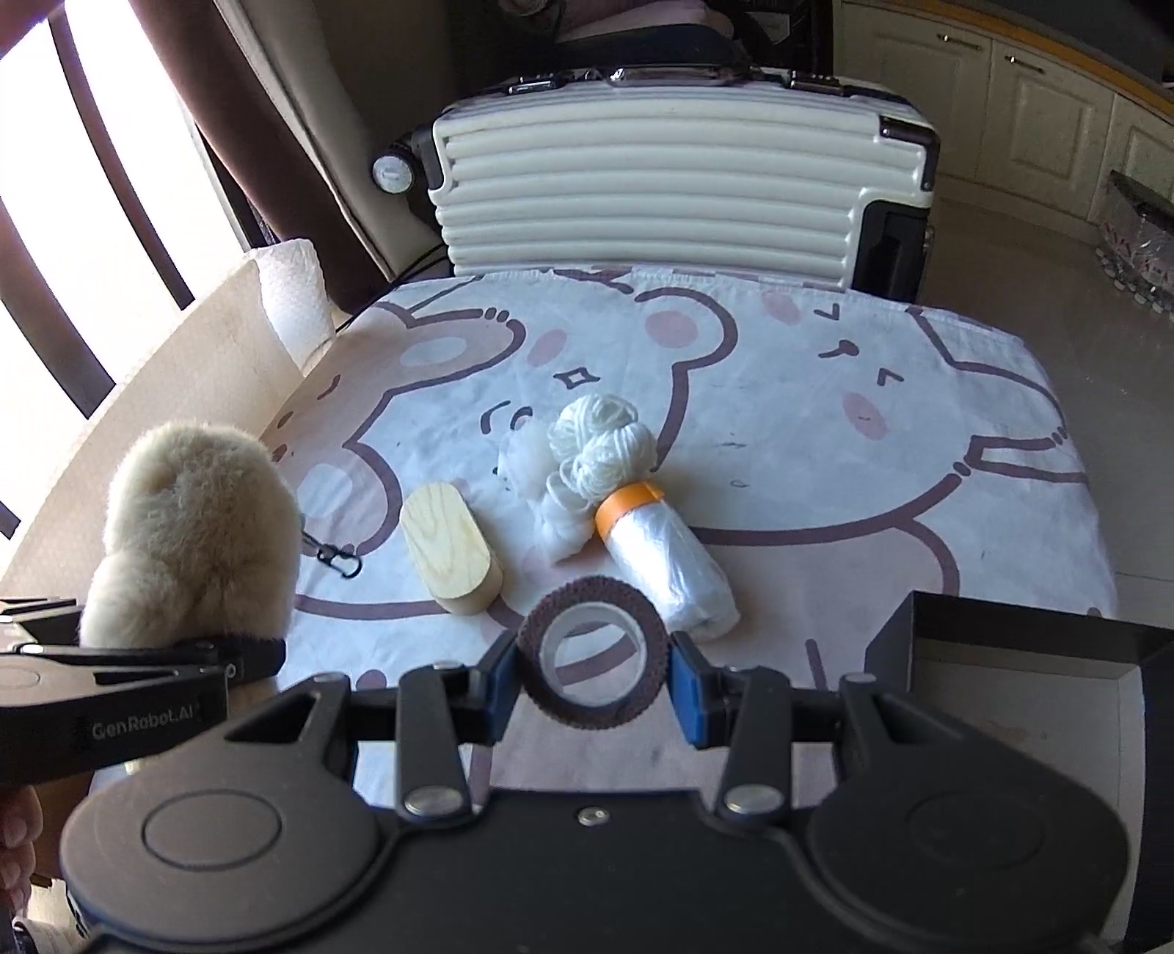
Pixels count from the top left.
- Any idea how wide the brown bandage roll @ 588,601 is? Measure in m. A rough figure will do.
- 0.04 metres
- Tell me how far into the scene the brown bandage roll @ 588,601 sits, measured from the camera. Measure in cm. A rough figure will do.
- 13 centimetres
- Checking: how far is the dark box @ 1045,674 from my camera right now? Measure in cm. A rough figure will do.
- 23 centimetres
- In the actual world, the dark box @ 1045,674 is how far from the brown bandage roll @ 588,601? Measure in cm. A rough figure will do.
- 29 centimetres
